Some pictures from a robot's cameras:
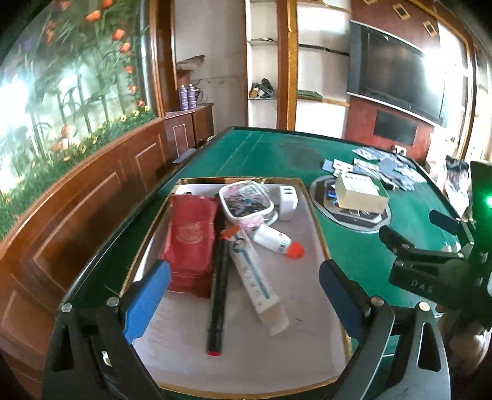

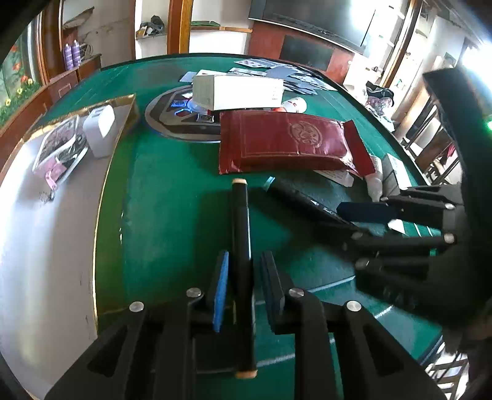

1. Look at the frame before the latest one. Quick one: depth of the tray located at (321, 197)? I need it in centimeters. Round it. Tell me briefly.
36 centimetres, roughly.
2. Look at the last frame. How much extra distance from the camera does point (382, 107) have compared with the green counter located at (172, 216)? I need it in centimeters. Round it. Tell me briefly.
Something like 121 centimetres.
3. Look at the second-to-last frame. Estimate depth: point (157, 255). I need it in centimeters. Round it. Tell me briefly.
23 centimetres, roughly.
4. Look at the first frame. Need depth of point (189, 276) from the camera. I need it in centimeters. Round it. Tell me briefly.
20 centimetres, roughly.
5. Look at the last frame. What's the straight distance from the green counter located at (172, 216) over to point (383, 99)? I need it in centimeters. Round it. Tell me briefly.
Straight line: 215 centimetres.
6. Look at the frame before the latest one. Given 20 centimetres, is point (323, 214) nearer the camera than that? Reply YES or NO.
NO
